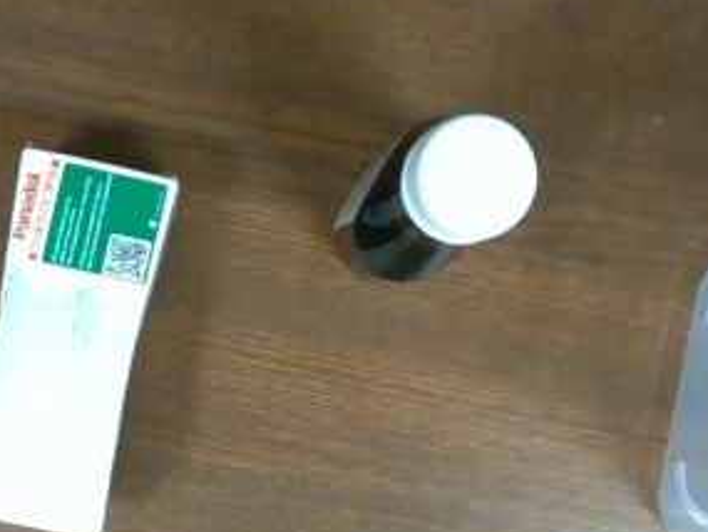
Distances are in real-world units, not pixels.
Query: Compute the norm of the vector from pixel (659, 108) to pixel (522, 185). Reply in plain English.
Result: Going straight from pixel (659, 108) to pixel (522, 185) covers 6.1in.
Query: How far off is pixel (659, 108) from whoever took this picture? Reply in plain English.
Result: Looking through the camera, pixel (659, 108) is about 12.6in away.
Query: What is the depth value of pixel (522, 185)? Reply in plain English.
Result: The camera is separated from pixel (522, 185) by 7.6in.
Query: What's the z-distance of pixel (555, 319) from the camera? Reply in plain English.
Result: In camera coordinates, pixel (555, 319) has a depth of 12.3in.
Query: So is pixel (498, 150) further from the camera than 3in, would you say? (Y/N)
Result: Y
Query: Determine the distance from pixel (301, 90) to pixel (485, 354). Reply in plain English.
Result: Pixel (301, 90) and pixel (485, 354) sit about 4.7in from each other.
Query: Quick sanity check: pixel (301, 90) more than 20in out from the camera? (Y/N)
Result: N
